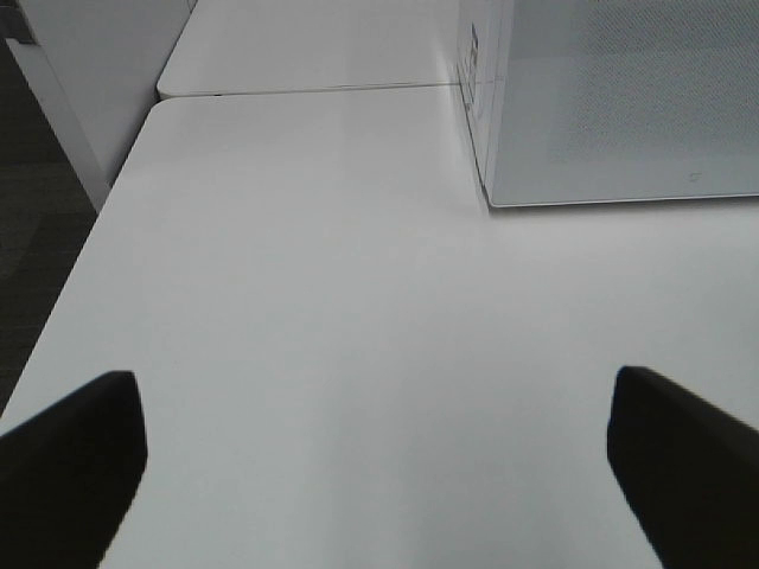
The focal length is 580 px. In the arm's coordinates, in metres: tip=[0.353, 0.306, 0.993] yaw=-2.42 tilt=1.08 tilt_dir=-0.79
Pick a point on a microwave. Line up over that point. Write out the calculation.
Microwave: at (599, 100)
Spot straight below the gripper: below the picture
Gap right in the picture: about 0.159 m
Gap up in the picture: about 0.332 m
Picture right, in the arm's axes = (cos(yaw), sin(yaw)) = (cos(-2.42), sin(-2.42)) = (-0.751, -0.661)
Picture up, in the arm's axes = (-sin(yaw), cos(yaw)) = (0.661, -0.751)
Move = gap right * picture right + gap up * picture up = 0.159 * (-0.751, -0.661) + 0.332 * (0.661, -0.751) = (0.100, -0.354) m
Goal = tip + move = (0.353, 0.306) + (0.100, -0.354) = (0.453, -0.048) m
Length of the move = sqrt(0.100^2 + (-0.354)^2) = 0.368 m
Lined up already (within 0.02 m)? 0.368 >= 0.02, so no
